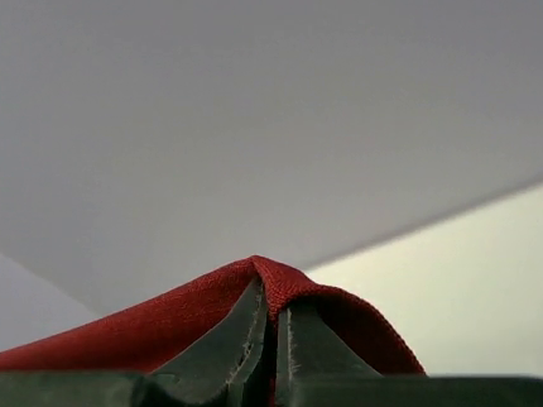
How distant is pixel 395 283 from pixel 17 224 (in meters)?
0.697

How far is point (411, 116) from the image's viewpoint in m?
0.692

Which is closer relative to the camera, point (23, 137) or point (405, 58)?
point (405, 58)

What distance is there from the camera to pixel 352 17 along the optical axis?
60.4 centimetres

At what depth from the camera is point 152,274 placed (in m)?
1.012

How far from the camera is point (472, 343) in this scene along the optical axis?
2.118 feet

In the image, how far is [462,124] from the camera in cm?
69.1

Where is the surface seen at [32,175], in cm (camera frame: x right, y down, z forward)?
(-39.7, -4.7, 84.9)

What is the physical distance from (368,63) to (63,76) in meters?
0.414

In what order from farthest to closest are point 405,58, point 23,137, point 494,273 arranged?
1. point 23,137
2. point 494,273
3. point 405,58

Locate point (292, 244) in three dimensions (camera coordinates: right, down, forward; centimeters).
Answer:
(3.8, 7.4, 90.1)

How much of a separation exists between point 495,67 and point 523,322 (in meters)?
0.330

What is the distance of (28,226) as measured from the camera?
95.0cm

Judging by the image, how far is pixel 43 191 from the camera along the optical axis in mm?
875

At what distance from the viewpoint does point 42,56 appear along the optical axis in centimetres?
68.4

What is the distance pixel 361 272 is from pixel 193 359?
0.798m

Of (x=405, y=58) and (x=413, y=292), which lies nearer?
(x=405, y=58)

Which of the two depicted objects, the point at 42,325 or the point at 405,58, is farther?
the point at 42,325

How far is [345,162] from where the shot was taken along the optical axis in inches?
29.94

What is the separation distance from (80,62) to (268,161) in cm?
29.4

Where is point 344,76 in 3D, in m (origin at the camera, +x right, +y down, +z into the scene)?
(0.096, -0.167, 0.660)

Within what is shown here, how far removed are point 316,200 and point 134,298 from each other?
1.635ft

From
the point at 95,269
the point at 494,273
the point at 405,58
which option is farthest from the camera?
the point at 95,269
